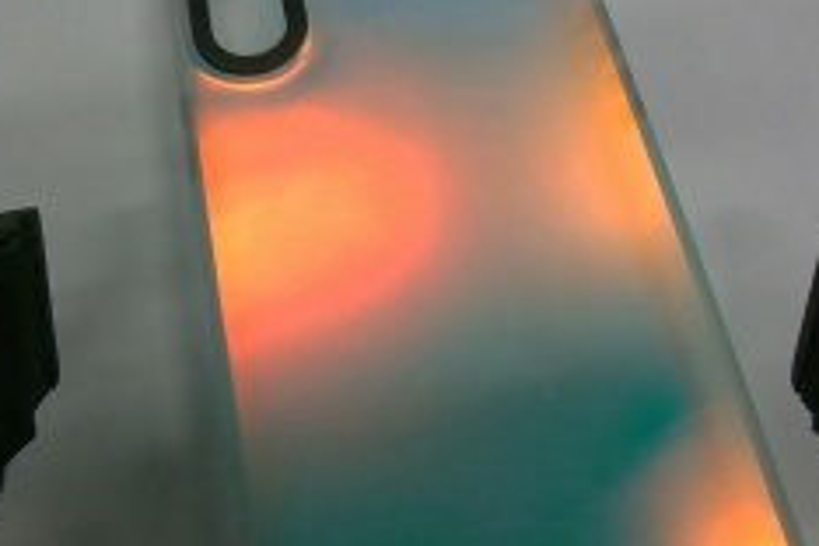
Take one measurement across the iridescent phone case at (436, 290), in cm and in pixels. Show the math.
Physical size ~ 7.9 cm
Opposite edges: (218, 334), (688, 240)
Apparent size = sqrt((688 - 218)**2 + (334 - 240)**2) = 479 px
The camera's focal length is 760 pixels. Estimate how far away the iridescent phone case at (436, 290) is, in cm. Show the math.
Depth = focal length * physical size / apparent size = 760 * 7.9 / 479 = 12.5 cm
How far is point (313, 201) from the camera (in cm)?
12.8
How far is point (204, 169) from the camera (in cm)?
13.0
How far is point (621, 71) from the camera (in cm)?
13.8
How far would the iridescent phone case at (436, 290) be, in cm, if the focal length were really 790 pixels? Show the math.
Depth = focal length * physical size / apparent size = 790 * 7.9 / 479 = 13.0 cm
